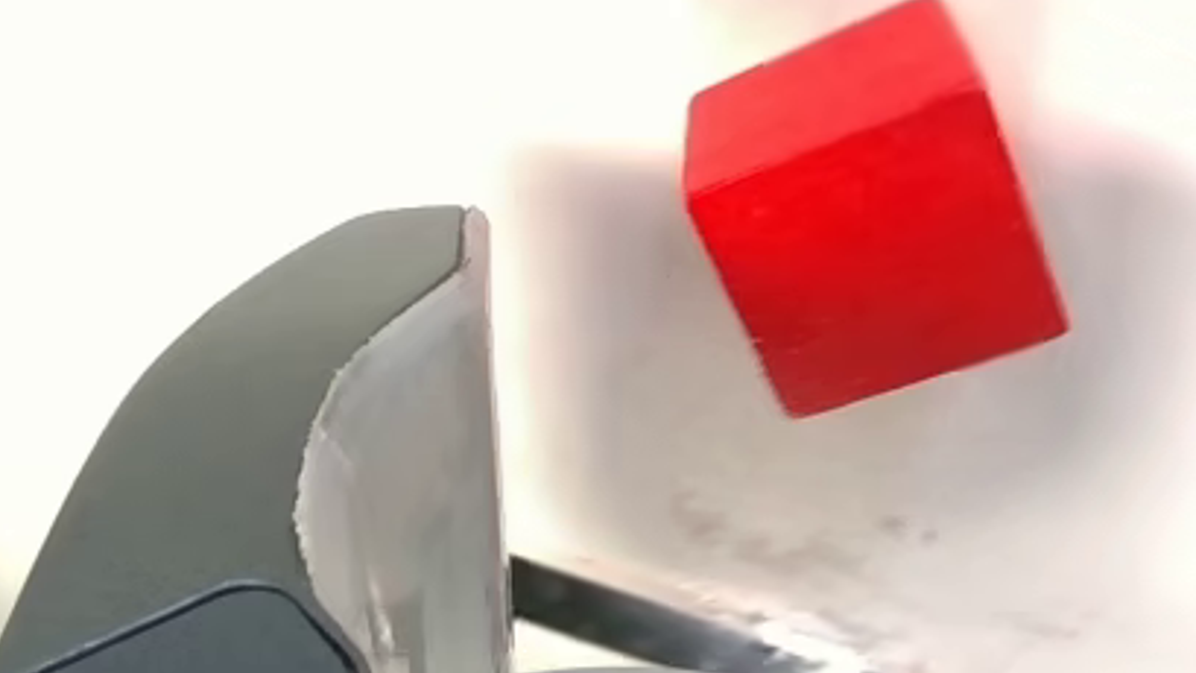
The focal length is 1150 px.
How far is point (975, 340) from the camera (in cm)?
15.7
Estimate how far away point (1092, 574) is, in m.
0.222
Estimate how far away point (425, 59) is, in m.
0.194
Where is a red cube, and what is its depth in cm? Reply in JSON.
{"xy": [875, 203], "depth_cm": 14.9}
